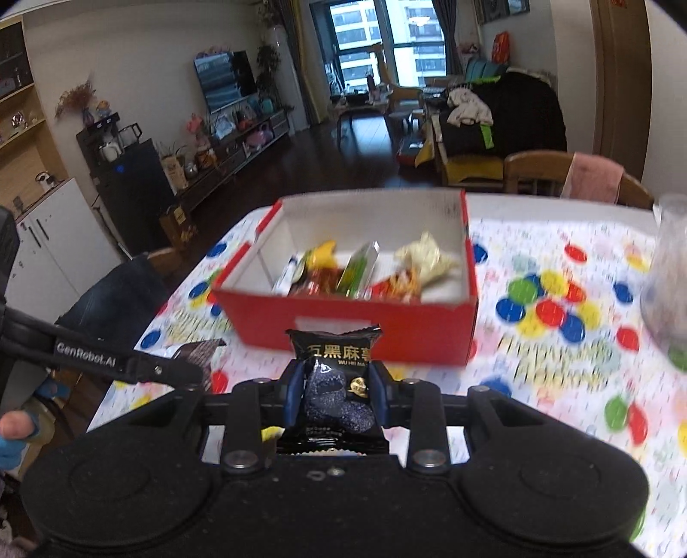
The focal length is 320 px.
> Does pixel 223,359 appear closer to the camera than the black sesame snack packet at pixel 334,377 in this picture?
no
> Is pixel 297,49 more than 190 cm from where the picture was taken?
yes
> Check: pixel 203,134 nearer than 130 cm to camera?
no
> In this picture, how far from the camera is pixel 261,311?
Somewhere near 34.2 cm.
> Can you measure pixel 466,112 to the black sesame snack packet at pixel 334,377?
About 192.8 cm, straight-line.
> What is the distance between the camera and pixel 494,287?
I'd say 40.1 cm.
